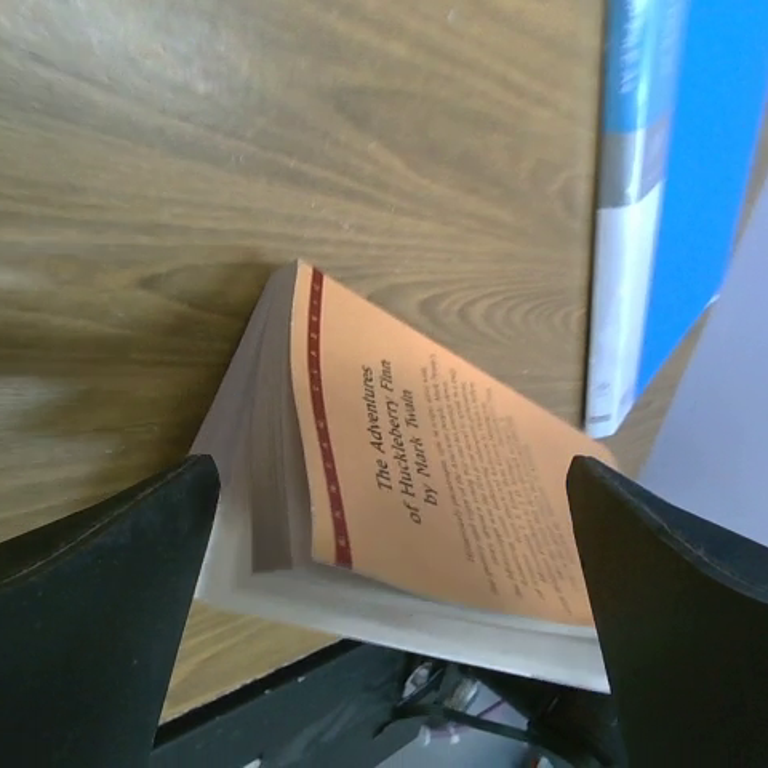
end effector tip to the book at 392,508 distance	1.3 centimeters.
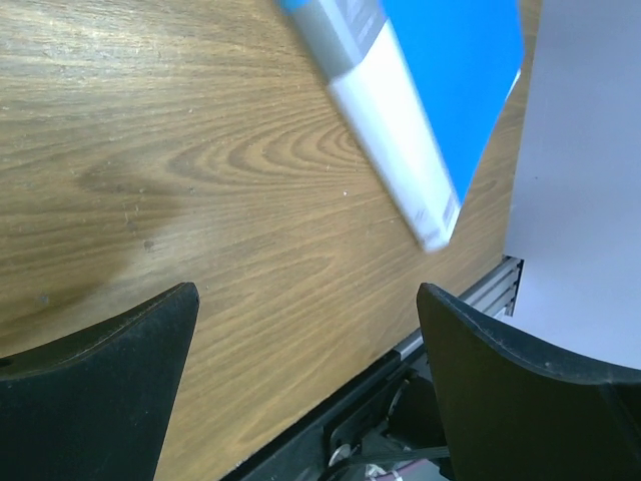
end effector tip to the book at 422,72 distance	20.3 centimeters.
